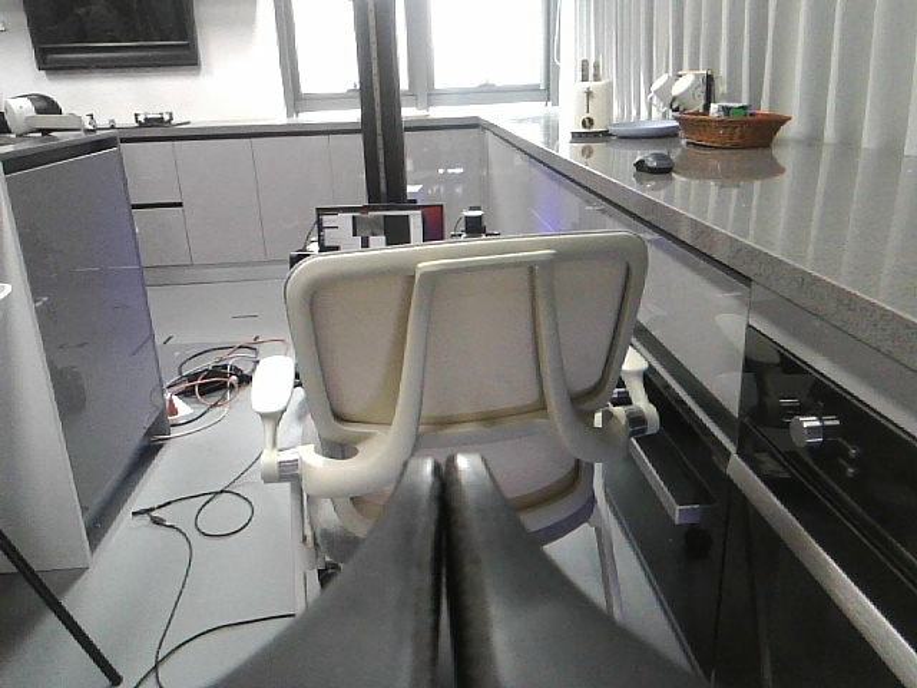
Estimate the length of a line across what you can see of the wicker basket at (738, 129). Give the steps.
Physical span ≈ 24.1 cm
Edge pixels: (681, 129), (778, 129)
Span in pixels = 778 - 681 = 97 px
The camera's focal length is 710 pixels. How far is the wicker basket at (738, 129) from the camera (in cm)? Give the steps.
Distance from the camera = focal length · physical span / span in pixels = 710 · 24.1 / 97 = 176.4 cm
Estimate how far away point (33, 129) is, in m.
1.866
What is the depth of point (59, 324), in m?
1.594
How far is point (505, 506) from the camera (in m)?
0.097
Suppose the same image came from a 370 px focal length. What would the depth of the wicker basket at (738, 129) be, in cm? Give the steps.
Distance from the camera = focal length · physical span / span in pixels = 370 · 24.1 / 97 = 91.9 cm
